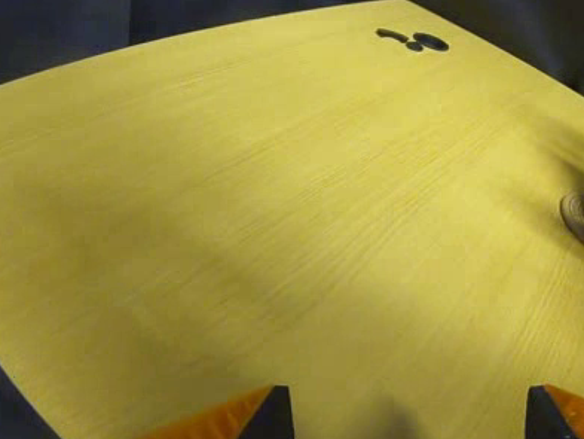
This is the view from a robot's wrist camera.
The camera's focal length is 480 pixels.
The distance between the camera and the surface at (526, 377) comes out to 241 millimeters.
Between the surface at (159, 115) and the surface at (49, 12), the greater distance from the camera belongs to the surface at (49, 12).
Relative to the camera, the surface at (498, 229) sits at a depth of 337 millimeters.
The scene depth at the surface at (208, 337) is 230 millimeters.
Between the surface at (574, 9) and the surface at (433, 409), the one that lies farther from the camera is the surface at (574, 9).
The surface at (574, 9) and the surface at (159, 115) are 577 millimeters apart.
